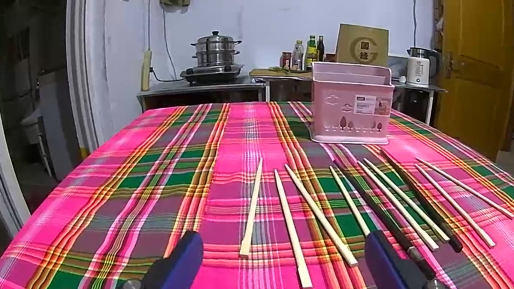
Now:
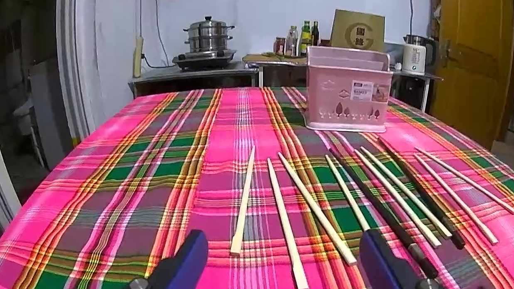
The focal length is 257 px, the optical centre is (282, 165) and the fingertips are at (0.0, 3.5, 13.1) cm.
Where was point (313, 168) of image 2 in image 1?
[317, 178]
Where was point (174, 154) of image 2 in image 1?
[185, 165]
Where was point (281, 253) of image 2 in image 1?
[287, 256]
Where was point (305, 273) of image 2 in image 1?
[309, 273]
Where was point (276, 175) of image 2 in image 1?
[283, 185]
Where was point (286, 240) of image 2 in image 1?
[292, 244]
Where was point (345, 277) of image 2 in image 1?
[346, 277]
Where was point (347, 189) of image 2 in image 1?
[350, 197]
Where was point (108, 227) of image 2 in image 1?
[122, 231]
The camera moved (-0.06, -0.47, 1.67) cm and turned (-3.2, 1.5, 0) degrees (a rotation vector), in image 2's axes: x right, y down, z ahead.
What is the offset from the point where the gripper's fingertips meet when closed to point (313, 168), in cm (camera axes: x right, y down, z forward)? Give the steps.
In image 1: (317, 178)
Lens distortion: small
Without the rotation = (317, 178) rotated by (3.2, -1.5, 0) degrees = (310, 164)
Parallax in y = 164 - 168 = -4 px, too small to triangulate
Depth ~ 31.1 cm
Right of the camera = (x - centre x) * depth / focal length = (313 - 282) * 31.1 / 257 = 3.8 cm
Down from the camera = (y - centre y) * depth / focal length = (168 - 165) * 31.1 / 257 = 0.4 cm
Offset = (right, down, depth) - fingertips = (3.8, 0.4, 31.1) - (0.0, 3.5, 13.1) = (3.8, -3.1, 18.0) cm
Between the fingers? no
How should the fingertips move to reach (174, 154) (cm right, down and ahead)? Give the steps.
In image 1: (185, 165)
Lens distortion: small
Without the rotation = (185, 165) rotated by (3.2, -1.5, 0) degrees = (177, 151)
Parallax in x = 177 - 174 = 3 px, too small to triangulate
Depth ~ 33.5 cm
Right of the camera ~ -15.1 cm
Down from the camera ~ -1.5 cm
Offset = (right, down, depth) - fingertips = (-15.1, -1.5, 33.5) - (0.0, 3.5, 13.1) = (-15.1, -5.0, 20.4) cm
Between the fingers? no
